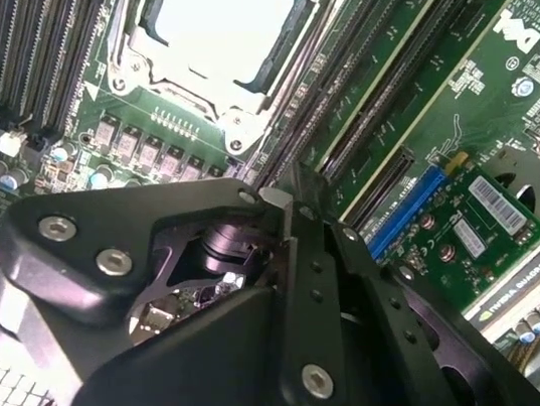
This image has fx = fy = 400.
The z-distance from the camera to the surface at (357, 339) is 9.0 cm.
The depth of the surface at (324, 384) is 6.5 cm.
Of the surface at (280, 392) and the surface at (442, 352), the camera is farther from the surface at (442, 352).
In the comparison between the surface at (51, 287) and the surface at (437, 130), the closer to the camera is the surface at (51, 287).
